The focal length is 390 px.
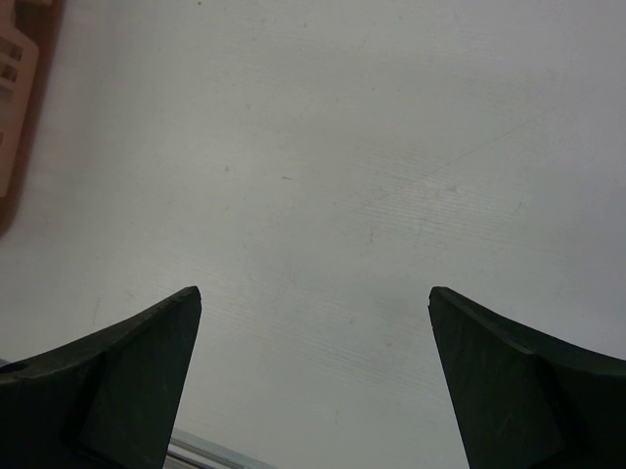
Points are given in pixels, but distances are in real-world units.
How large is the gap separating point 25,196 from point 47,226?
44 mm

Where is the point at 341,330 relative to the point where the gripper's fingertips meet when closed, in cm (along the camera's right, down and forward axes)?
(2.4, 6.2, 20.1)

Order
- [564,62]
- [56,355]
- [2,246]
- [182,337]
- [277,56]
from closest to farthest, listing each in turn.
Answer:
[56,355] → [182,337] → [564,62] → [277,56] → [2,246]

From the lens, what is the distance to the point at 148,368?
10.4 cm

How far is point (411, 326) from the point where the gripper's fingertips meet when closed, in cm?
21.4

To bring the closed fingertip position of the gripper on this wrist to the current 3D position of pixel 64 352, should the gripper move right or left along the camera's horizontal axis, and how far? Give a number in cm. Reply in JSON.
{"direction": "left", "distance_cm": 5.6}

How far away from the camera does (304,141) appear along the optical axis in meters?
0.36

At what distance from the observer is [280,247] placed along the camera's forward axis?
0.36 metres

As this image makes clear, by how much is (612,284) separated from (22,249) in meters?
0.58

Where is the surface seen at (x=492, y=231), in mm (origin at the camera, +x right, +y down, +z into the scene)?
(148, -5, 325)

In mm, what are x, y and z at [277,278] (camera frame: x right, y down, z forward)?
(-38, 39, 363)

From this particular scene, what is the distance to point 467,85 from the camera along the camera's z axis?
0.33 meters

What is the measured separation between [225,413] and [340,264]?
0.606 feet

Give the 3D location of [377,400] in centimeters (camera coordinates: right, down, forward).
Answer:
(5.3, 14.6, 34.2)

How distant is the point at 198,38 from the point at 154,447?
0.39m

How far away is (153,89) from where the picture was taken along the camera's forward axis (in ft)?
1.29

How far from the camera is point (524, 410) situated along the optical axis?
0.08 meters

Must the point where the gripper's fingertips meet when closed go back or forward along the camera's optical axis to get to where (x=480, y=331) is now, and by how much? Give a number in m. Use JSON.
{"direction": "back", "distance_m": 0.045}

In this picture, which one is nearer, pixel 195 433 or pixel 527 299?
pixel 527 299

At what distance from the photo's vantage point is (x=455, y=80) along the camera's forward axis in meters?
0.33

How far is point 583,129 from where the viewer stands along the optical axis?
313 millimetres

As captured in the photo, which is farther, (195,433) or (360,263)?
(195,433)

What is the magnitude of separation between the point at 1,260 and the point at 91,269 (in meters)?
0.12

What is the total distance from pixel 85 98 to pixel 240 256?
0.24 meters

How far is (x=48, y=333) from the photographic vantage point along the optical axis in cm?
41.4

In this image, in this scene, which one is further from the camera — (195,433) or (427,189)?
(195,433)

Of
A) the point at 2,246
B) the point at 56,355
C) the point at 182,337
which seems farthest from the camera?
the point at 2,246
